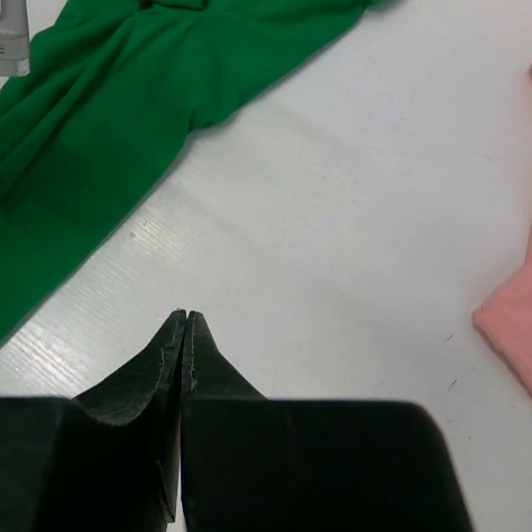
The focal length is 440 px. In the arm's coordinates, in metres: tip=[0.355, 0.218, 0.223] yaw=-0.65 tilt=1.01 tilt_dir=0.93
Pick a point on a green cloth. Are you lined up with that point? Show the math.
Green cloth: pixel (78, 137)
Spot straight below the gripper: (205, 325)
Error right in the picture ≈ -0.106 m
Error up in the picture ≈ 0.154 m
Picture right, in the arm's axes = (cos(yaw), sin(yaw)) = (cos(-0.65), sin(-0.65)) = (0.796, -0.605)
Picture up, in the arm's axes = (-sin(yaw), cos(yaw)) = (0.605, 0.796)
Move = error right × picture right + error up × picture up = -0.106 × (0.796, -0.605) + 0.154 × (0.605, 0.796) = (0.009, 0.187) m
Goal = tip + move = (0.355, 0.218) + (0.009, 0.187) = (0.364, 0.405) m
Distance to move = √(0.009² + 0.187²) = 0.187 m
Lined up (within 0.02 m)? 0.187 ≥ 0.02, so no
